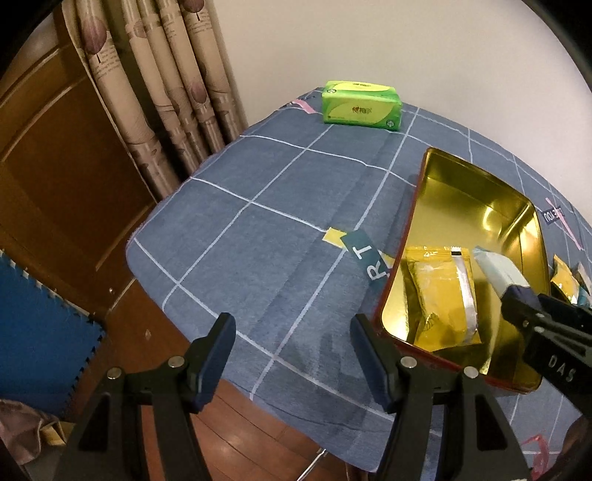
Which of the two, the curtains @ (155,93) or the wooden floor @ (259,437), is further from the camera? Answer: The wooden floor is further.
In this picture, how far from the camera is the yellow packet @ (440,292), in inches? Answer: Somewhere near 6.2 inches.
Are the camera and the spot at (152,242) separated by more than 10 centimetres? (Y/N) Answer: Y
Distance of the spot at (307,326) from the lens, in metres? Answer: It's roughly 0.177 metres from the lens.
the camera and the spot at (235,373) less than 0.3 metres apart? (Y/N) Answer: Y
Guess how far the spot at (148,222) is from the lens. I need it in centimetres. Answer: 26.9 centimetres or so.
